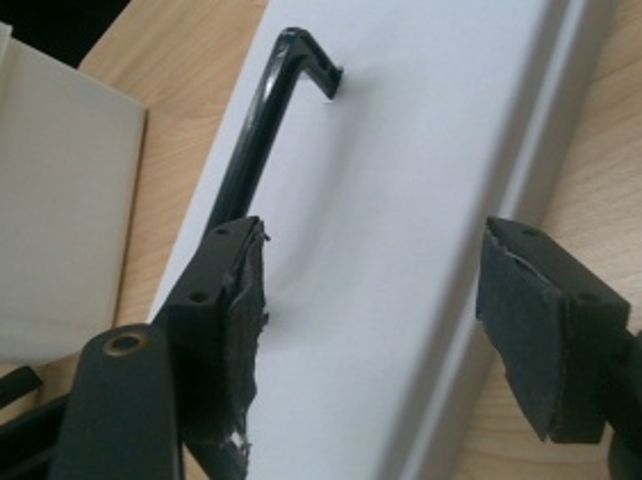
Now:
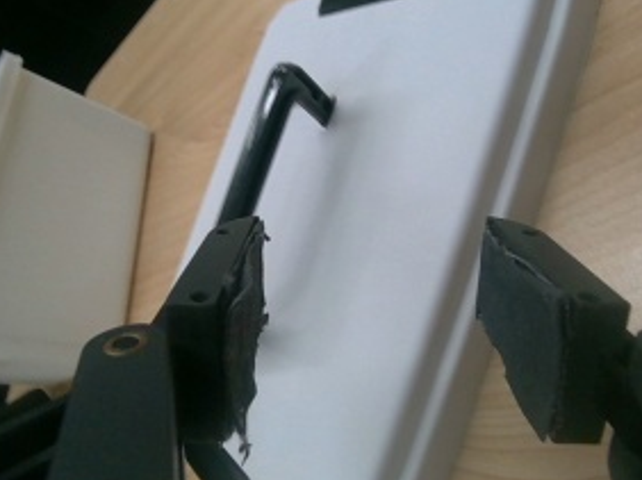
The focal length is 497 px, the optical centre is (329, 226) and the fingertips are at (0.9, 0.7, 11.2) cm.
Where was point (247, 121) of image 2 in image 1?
[247, 100]
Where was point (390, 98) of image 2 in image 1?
[401, 69]
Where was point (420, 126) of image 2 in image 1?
[432, 96]
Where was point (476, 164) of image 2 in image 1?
[493, 136]
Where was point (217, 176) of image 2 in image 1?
[214, 154]
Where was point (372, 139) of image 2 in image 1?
[381, 112]
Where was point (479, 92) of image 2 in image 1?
[496, 60]
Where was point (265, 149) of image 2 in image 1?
[265, 129]
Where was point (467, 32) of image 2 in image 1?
[484, 0]
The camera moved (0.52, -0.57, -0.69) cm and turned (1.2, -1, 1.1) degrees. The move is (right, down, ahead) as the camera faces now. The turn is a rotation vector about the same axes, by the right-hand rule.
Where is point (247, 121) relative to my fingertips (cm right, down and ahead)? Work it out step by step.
Match in image 1: (247, 100)
Lens distortion: small
With the camera's turn undone = (247, 100) rotated by (-1.2, 1, -1.1) degrees = (254, 113)
Disparity in y = 113 − 121 = -8 px, too small to triangulate
Estimated depth ≈ 26.9 cm
Right of the camera = (x − centre x) × depth / focal length = (247 − 329) × 26.9 / 497 = -4.4 cm
Down from the camera = (y − centre y) × depth / focal length = (121 − 226) × 26.9 / 497 = -5.7 cm
Offset = (right, down, depth) − fingertips = (-4.4, -5.7, 26.9) − (0.9, 0.7, 11.2) = (-5.3, -6.4, 15.7) cm
Between the fingers? no
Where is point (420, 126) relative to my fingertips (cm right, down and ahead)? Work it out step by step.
Match in image 1: (432, 96)
Lens distortion: small
With the camera's turn undone = (432, 96) rotated by (-1.2, 1, -1.1) degrees = (438, 105)
Disparity in y = 105 − 126 = -21 px
Pixels from centre = 105 − 226 = -121 px
Depth = (focal length × move down − pixels from centre × move ahead) / disparity = (497 × (-0.57) − (-121) × (-0.69)) / (-21) = (-283.29 − 83.49) / (-21) = -366.78 / (-21) = 17.5 cm
Right of the camera = (x − centre x) × depth / focal length = (420 − 329) × 17.5 / 497 = 3.2 cm
Down from the camera = (y − centre y) × depth / focal length = (126 − 226) × 17.5 / 497 = -3.5 cm
Offset = (right, down, depth) − fingertips = (3.2, -3.5, 17.5) − (0.9, 0.7, 11.2) = (2.3, -4.2, 6.3) cm
Between the fingers? no
